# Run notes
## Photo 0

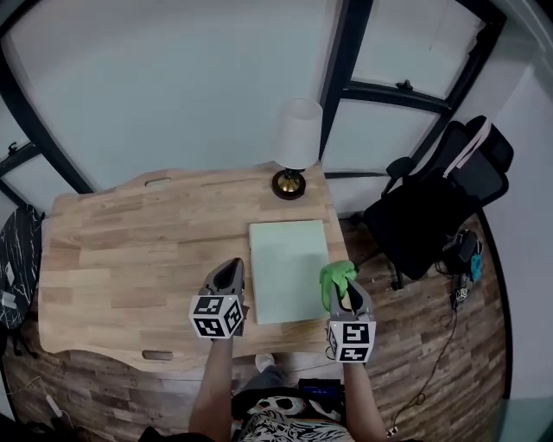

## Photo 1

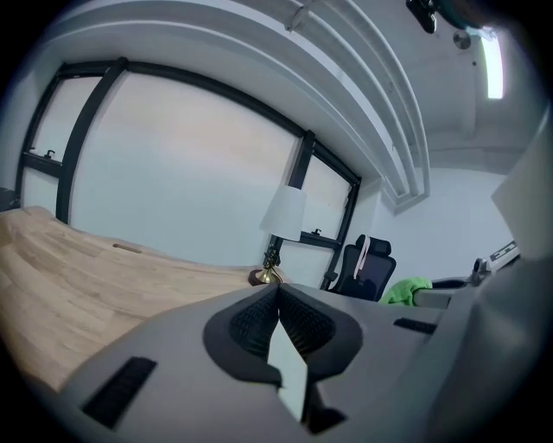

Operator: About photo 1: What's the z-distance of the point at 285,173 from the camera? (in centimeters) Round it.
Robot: 102
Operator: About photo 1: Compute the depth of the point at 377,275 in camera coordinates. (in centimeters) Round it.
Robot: 97
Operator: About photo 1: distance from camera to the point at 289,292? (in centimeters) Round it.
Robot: 9
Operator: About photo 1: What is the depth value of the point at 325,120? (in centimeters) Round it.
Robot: 76
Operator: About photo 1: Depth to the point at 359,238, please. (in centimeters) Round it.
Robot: 117
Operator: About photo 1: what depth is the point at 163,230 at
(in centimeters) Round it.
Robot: 67
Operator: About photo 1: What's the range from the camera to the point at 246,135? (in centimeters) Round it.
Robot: 81
